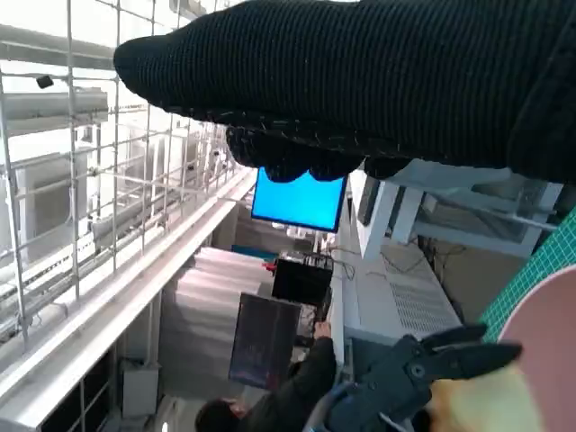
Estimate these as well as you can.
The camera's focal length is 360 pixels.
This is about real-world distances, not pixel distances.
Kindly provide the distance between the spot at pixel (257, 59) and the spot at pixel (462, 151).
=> 47mm
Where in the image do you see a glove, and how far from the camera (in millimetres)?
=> (360, 81), 74mm
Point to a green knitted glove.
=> Not in frame
